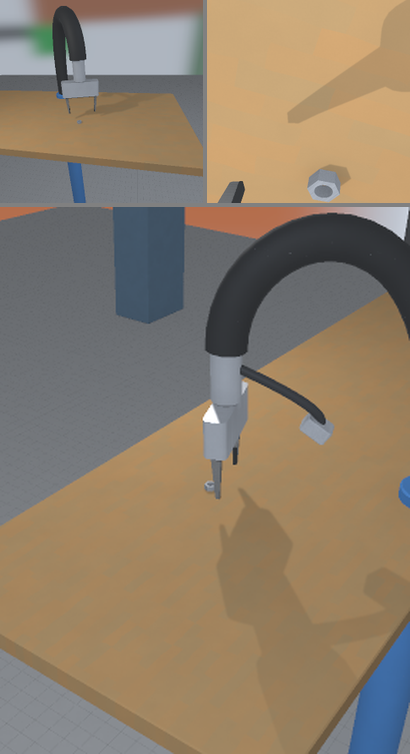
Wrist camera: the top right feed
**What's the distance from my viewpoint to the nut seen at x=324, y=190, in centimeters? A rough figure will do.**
19 cm

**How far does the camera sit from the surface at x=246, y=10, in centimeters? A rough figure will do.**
14 cm

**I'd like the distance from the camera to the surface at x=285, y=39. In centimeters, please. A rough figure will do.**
14 cm

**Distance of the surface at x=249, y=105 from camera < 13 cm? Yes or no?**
no

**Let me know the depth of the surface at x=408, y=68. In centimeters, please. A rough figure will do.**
14 cm

